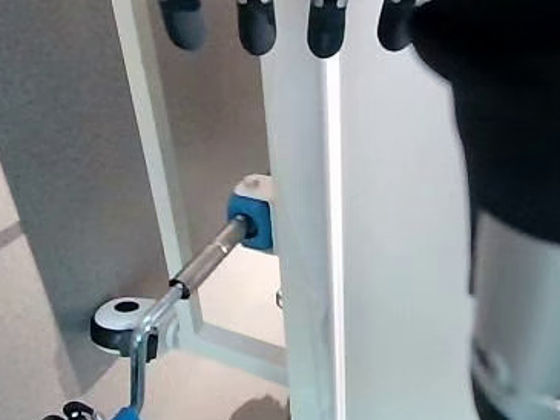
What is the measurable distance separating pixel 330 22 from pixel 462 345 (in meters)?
0.157

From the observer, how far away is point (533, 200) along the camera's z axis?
0.053 metres

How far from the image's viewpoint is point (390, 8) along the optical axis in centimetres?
16.9

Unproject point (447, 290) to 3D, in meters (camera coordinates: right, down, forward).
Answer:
(0.076, 0.036, 0.217)

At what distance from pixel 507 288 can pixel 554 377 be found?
15 millimetres

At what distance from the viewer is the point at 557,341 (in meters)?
0.063

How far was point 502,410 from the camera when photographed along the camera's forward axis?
0.258ft

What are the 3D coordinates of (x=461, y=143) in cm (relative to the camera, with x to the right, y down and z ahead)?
(2.4, -0.9, 6.2)

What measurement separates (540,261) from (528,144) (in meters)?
0.017

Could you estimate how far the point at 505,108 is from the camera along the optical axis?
5.0cm

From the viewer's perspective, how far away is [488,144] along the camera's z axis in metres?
0.054

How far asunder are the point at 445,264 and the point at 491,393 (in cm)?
14.0

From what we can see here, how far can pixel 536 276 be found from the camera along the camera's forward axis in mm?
60

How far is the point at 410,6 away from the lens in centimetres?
14.9

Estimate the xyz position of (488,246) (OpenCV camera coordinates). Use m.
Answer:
(0.029, 0.005, 0.065)

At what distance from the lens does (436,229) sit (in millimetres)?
207
